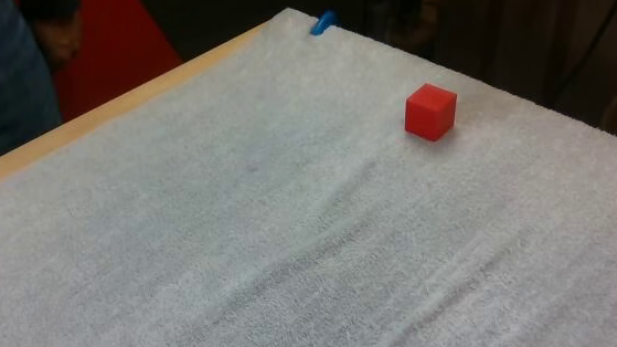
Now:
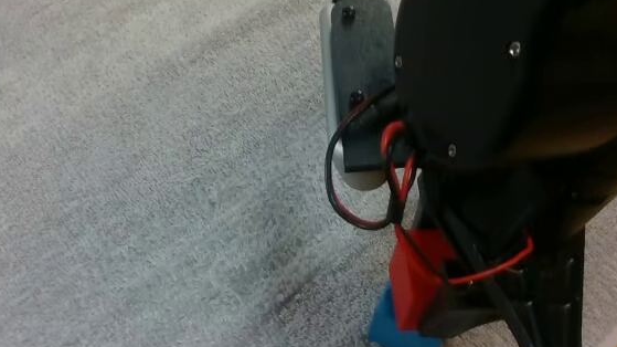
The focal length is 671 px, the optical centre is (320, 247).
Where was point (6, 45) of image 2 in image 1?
[53, 342]
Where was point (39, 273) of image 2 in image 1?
out of view
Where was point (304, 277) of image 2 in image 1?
out of view
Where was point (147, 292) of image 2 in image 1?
out of view
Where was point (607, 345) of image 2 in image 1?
out of view
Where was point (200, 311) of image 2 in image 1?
out of view
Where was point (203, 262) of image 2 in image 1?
out of view
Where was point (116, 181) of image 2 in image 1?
out of view
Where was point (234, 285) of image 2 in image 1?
out of view
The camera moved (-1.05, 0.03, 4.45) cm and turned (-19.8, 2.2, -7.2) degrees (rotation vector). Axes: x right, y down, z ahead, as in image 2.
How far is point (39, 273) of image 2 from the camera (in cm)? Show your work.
Same point in image 1: out of view, so can't triangulate
Depth by eye: about 33.3 cm
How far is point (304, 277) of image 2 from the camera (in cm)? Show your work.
Same point in image 1: out of view, so can't triangulate
Depth by eye: about 34.6 cm
